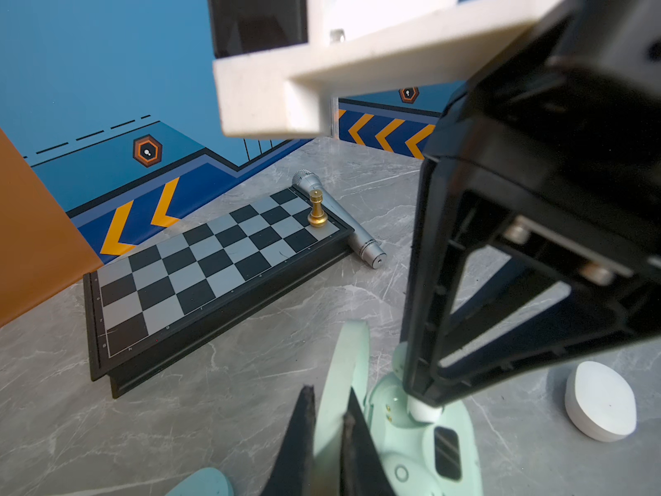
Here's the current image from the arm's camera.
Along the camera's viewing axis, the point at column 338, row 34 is 7.5cm out.
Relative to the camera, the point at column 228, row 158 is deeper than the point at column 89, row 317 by 26.6cm.
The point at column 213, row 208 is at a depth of 51.2cm.
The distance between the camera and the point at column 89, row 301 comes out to 31.8cm.
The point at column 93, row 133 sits 37.8cm from the camera.
